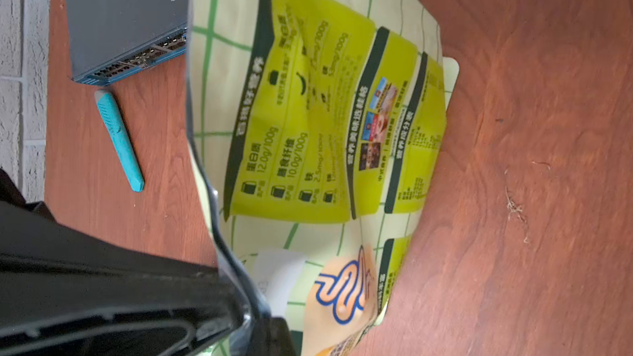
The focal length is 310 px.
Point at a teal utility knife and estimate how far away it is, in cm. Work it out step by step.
Position in the image: (107, 106)
Edge pixels: (100, 89), (141, 189)
Span in pixels = √((141 - 100)² + (189 - 89)²) = 108 px
Actual span ≈ 15.2 cm
Depth = focal length × actual span / span in pixels = 310 × 15.2 / 108 = 43.6 cm
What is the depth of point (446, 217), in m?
0.233
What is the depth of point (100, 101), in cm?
44.7
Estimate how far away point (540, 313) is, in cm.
20.6
